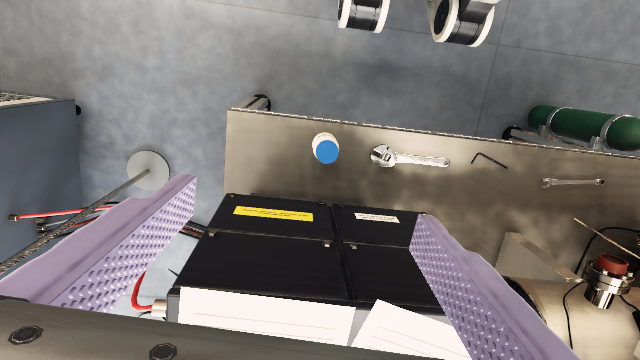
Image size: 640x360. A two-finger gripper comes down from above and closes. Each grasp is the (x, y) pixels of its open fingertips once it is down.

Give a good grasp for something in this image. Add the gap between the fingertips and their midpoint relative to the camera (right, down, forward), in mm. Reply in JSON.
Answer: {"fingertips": [[311, 153], [341, 142]], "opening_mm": 74, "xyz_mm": [15, -74, 810]}

